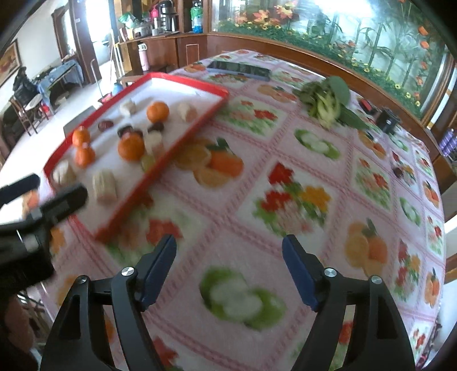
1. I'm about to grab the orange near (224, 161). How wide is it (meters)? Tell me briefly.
roughly 0.044 metres
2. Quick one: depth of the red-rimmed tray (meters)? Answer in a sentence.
I'd estimate 0.303 metres.
